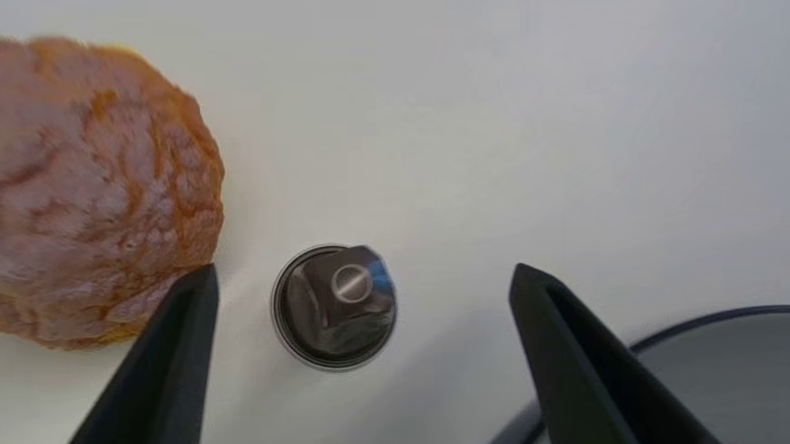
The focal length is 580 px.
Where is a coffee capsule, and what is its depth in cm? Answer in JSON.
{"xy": [335, 305], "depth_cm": 14.7}
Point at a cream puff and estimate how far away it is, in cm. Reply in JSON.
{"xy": [49, 190], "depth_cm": 11.0}
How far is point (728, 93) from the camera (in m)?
0.197
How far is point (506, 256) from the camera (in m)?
0.177
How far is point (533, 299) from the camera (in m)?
0.116
